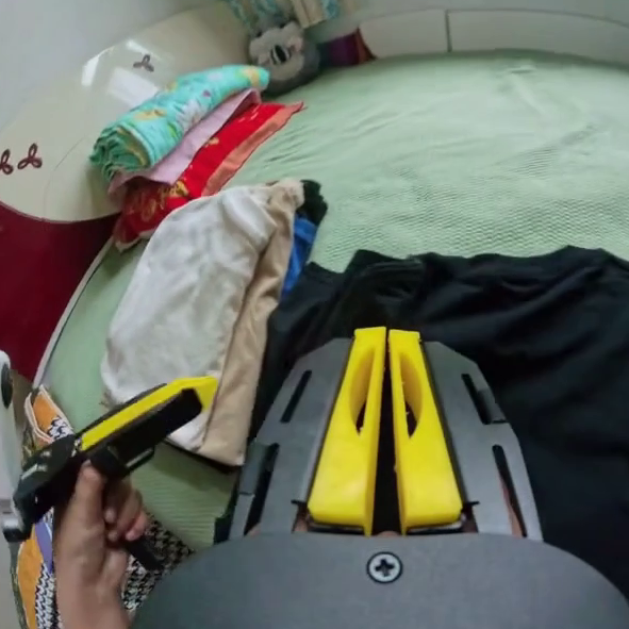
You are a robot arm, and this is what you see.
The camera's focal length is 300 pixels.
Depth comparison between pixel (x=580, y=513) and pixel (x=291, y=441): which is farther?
Pixel (x=580, y=513).
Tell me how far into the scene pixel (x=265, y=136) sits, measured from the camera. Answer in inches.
33.9 inches.
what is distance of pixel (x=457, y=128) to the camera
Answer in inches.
19.1 inches.
